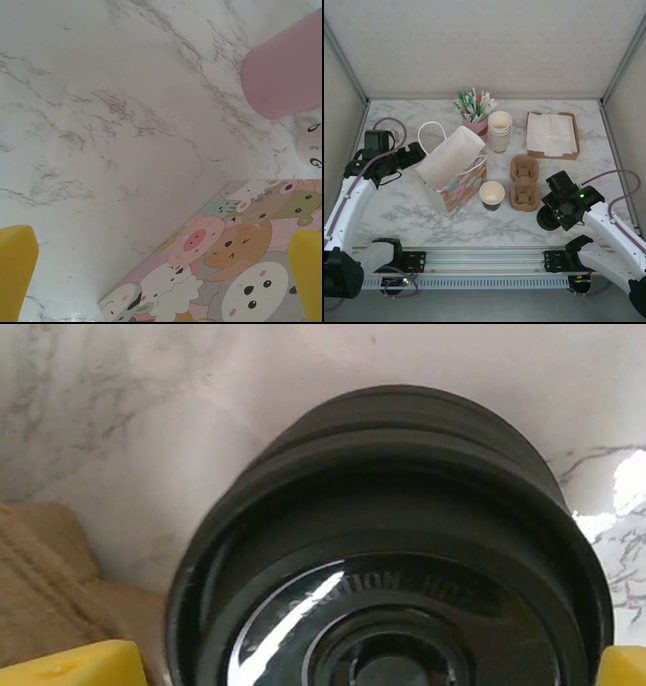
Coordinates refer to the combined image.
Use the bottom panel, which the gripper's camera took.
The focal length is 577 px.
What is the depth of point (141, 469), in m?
0.172
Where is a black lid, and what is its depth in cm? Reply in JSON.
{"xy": [382, 565], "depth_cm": 9.5}
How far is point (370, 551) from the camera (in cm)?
9.4
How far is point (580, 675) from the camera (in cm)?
10.4
